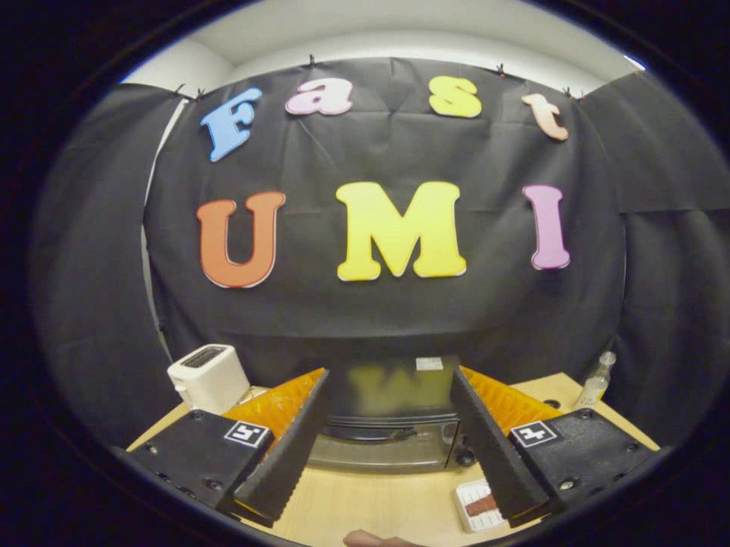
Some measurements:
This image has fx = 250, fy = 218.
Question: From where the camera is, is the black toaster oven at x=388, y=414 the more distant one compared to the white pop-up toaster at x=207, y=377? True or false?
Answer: false

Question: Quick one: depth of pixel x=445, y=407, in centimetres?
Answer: 27.6

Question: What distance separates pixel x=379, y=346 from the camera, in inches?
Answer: 24.9

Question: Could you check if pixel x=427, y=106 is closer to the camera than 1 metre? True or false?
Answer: true

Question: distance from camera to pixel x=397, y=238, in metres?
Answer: 0.635

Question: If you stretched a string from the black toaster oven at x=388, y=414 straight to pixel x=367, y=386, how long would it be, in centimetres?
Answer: 8.7

